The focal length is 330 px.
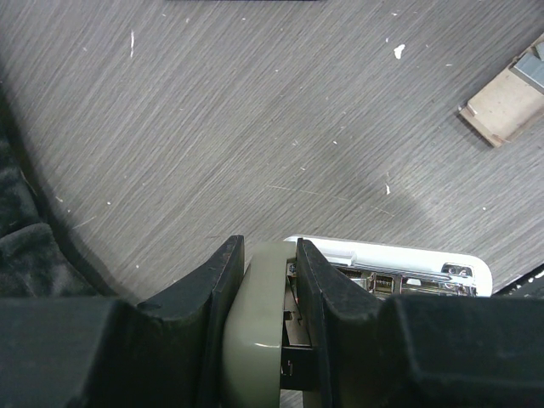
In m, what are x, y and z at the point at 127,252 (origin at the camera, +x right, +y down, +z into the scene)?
(-0.154, 0.049, 0.352)

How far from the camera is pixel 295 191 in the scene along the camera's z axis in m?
0.292

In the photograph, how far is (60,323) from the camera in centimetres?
3.3

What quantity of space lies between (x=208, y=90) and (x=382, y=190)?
0.576ft

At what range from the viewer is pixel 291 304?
0.392 ft

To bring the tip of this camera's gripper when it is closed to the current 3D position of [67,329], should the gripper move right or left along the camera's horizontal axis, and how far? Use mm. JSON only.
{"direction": "left", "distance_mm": 18}

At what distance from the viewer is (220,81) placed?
29.6 cm

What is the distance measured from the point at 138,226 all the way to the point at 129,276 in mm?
58

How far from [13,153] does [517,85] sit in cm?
45.5

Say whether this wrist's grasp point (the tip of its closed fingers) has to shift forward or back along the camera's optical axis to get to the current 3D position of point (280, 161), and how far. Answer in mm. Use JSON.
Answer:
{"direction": "forward", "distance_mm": 142}

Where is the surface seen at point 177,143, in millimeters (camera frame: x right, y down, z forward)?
(-90, -59, 317)

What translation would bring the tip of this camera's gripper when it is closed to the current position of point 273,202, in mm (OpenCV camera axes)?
(3, -19, 149)

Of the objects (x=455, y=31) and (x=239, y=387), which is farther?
(x=455, y=31)

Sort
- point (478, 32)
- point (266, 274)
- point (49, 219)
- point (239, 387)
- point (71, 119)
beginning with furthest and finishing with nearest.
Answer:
1. point (49, 219)
2. point (71, 119)
3. point (478, 32)
4. point (266, 274)
5. point (239, 387)

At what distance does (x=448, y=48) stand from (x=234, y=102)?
173mm

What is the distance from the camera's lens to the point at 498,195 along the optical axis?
248mm

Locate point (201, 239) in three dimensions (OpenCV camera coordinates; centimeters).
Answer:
(-6.8, 3.3, 32.5)

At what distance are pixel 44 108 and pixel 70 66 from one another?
57mm

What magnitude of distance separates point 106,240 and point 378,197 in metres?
0.282

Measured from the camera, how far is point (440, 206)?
26.1cm

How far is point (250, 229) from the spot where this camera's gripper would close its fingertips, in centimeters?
16.1

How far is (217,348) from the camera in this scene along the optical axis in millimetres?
76

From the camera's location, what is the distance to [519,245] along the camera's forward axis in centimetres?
24.9

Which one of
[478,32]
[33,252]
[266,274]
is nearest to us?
[266,274]

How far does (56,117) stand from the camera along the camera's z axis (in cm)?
35.3

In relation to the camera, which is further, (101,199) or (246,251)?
(101,199)

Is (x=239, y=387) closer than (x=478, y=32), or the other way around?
(x=239, y=387)
